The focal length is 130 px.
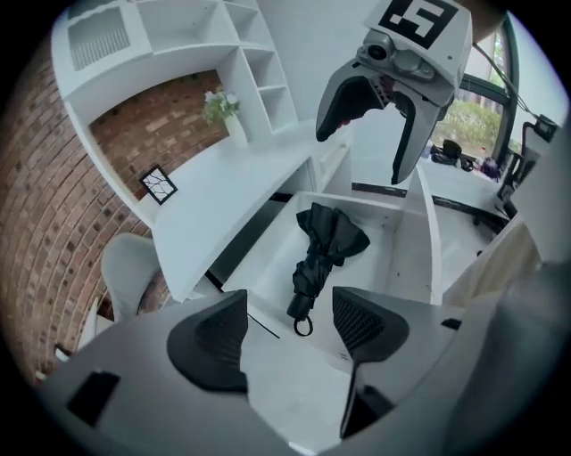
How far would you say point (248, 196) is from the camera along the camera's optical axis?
22.5 centimetres

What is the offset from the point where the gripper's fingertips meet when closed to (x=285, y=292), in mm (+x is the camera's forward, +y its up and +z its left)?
(179, -101, 11)

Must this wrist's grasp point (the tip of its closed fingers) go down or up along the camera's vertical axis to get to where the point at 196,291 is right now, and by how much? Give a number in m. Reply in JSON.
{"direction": "down", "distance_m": 0.052}

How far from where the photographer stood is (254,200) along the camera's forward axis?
0.210 meters

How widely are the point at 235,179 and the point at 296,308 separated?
1.023ft

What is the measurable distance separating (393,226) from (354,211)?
113mm

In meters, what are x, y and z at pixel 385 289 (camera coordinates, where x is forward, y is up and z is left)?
(0.235, -0.138, -0.212)

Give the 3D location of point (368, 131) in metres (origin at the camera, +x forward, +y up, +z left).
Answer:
(0.848, 0.756, -0.654)

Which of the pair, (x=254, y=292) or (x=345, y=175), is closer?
(x=254, y=292)

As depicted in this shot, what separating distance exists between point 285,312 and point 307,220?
200 millimetres

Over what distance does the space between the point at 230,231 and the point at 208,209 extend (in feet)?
0.334

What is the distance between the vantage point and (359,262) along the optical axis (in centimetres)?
29.5

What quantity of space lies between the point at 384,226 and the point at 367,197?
1070mm

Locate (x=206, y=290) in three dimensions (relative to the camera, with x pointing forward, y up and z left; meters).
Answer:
(0.216, -0.123, 0.151)

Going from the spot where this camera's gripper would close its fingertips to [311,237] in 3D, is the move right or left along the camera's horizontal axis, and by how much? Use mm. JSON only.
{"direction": "right", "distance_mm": 41}

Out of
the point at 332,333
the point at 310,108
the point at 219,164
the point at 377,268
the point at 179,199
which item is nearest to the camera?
the point at 332,333

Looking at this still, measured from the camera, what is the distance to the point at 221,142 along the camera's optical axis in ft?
2.135

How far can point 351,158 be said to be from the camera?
3.603ft

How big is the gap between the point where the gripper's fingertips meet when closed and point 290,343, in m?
0.125

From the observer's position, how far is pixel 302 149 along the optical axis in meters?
0.324

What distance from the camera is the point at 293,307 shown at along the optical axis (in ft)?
0.726

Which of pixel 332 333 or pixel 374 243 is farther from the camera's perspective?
pixel 374 243

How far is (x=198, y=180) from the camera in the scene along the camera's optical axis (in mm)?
465

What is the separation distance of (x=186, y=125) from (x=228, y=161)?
40.4 centimetres

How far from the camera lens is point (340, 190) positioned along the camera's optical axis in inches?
41.77

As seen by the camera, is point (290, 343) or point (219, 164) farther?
point (219, 164)

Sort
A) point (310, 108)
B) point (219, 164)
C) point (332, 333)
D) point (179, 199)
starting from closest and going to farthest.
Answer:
point (332, 333) → point (179, 199) → point (219, 164) → point (310, 108)
